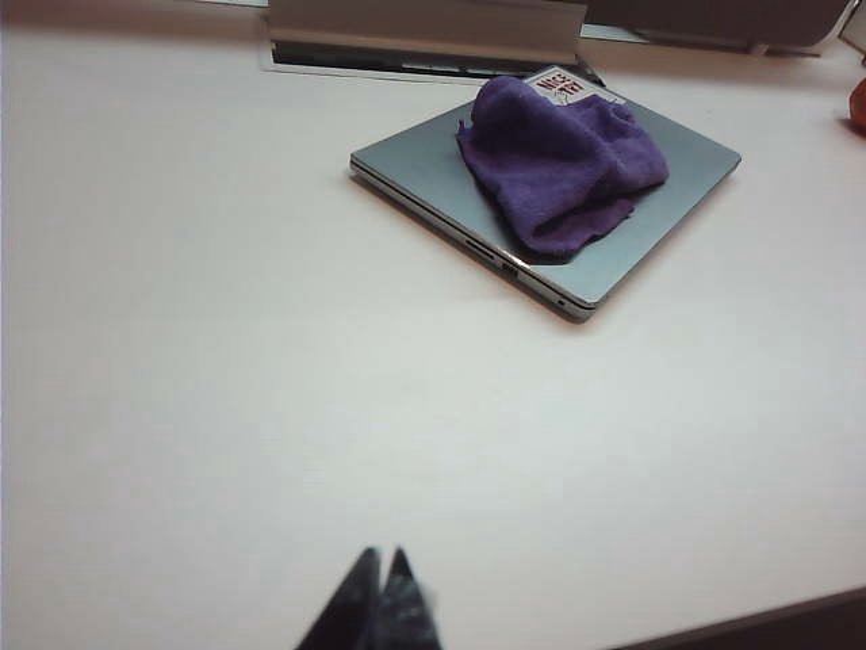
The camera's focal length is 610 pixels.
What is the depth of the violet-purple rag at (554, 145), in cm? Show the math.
Physical span ≈ 14.6 cm
Edge pixels: (506, 77), (613, 228)
Apparent span = √((613 − 506)² + (228 − 77)²) = 185 px
Depth = focal length × physical span / apparent span = 610 × 14.6 / 185 = 48.1 cm
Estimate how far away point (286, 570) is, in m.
0.277
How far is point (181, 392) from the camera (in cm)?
33.0
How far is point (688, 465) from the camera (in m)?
0.360
